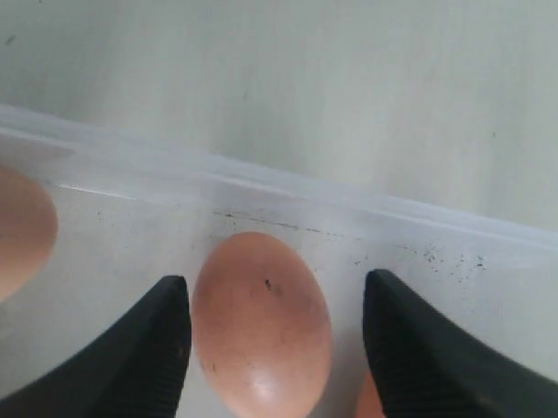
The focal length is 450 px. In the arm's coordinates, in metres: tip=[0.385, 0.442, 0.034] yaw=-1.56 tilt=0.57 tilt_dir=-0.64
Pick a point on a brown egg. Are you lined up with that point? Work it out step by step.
Brown egg: pixel (259, 313)
Spot straight below the gripper: (273, 305)
Error right in the picture ≈ -0.004 m
Error up in the picture ≈ -0.002 m
Picture right, in the arm's axes = (cos(yaw), sin(yaw)) = (cos(-1.56), sin(-1.56)) = (0.011, -1.000)
Picture up, in the arm's axes = (-sin(yaw), cos(yaw)) = (1.000, 0.011)
Move = error right × picture right + error up × picture up = -0.004 × (0.011, -1.000) + (-0.002) × (1.000, 0.011) = (-0.002, 0.004) m
New position = tip + move = (0.385, 0.442) + (-0.002, 0.004) = (0.383, 0.446) m
Length of the move = √((-0.002)² + 0.004²) = 0.004 m
Lined up (within 0.02 m)? 0.004 < 0.02, so yes
